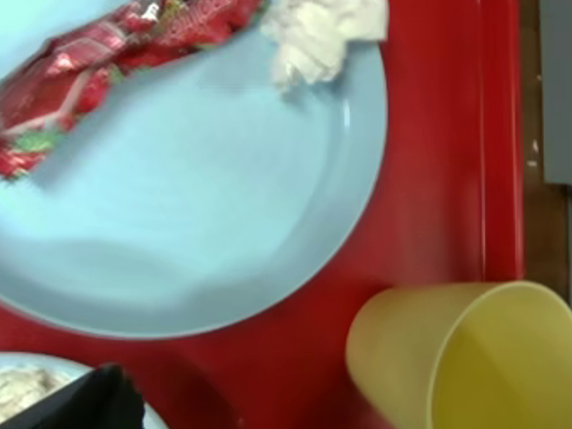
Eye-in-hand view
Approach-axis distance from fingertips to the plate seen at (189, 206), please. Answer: About 0.127 m.
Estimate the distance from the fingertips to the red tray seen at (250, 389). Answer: About 0.155 m.
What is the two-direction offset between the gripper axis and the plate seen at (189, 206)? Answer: Left: 0.072 m, then down: 0.028 m.
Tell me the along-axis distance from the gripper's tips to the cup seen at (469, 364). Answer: About 0.119 m.
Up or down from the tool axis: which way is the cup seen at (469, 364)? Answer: Down.
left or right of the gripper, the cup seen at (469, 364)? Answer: Right.
